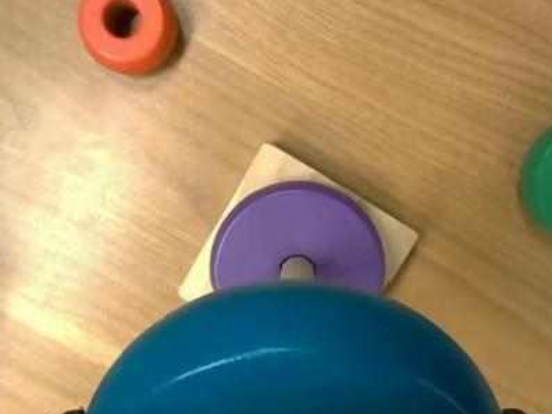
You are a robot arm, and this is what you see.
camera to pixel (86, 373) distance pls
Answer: 11.0 inches
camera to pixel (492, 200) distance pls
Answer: 10.5 inches
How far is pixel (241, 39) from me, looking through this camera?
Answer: 10.4 inches
